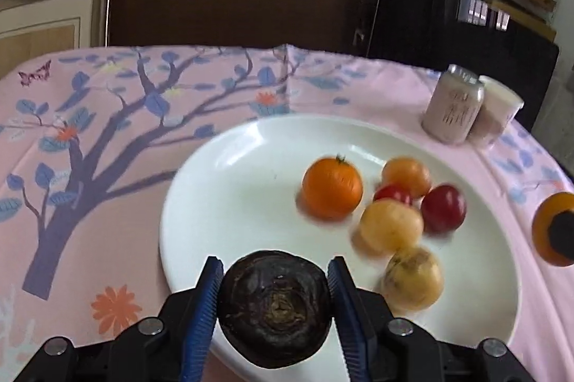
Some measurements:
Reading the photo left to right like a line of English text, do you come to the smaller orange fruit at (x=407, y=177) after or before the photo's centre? After
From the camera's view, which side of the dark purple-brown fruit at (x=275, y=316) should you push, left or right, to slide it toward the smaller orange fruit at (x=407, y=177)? Left
